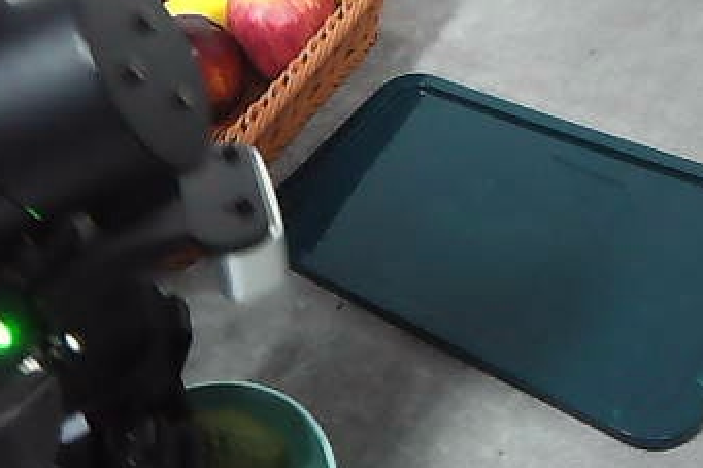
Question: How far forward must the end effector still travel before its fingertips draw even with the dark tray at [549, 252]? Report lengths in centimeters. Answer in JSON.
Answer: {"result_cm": 32.9}

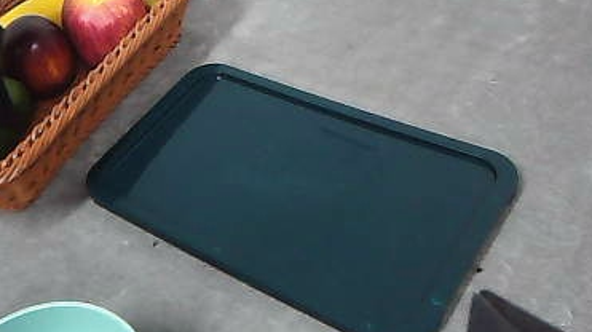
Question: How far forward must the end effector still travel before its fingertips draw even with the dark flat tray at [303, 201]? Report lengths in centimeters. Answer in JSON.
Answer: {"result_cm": 33.1}

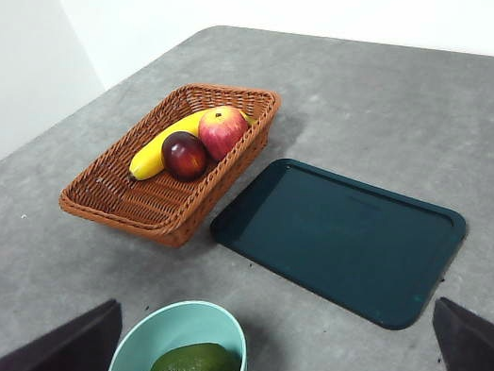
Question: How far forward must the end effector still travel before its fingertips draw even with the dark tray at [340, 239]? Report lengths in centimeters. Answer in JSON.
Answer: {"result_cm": 33.3}

